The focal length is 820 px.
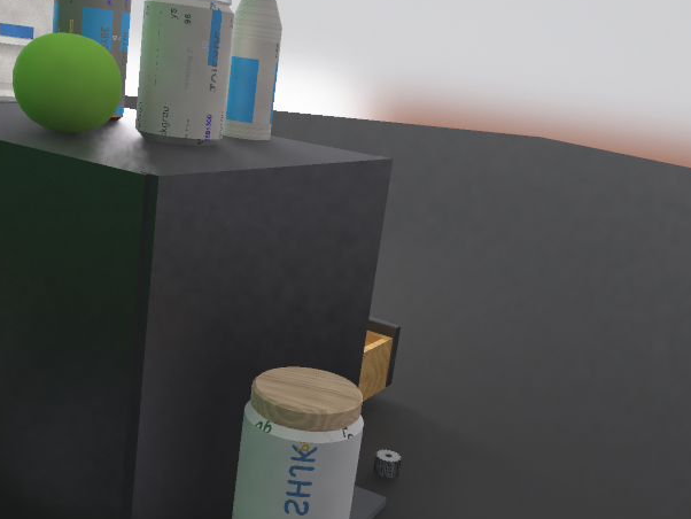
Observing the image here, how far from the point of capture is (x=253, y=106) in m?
0.736

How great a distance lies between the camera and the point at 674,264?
6.529 feet

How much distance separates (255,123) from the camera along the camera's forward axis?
742 mm

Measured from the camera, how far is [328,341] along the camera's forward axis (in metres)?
0.716

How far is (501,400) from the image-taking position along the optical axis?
976 mm

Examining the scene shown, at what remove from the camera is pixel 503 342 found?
1.197 m

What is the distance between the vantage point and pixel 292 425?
500 mm

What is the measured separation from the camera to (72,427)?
0.534m

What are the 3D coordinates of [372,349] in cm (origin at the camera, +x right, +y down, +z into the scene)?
(2.9, 9.6, 86.6)

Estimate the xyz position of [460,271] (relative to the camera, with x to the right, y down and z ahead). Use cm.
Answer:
(22.6, 2.4, 160.6)

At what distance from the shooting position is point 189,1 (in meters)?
0.610
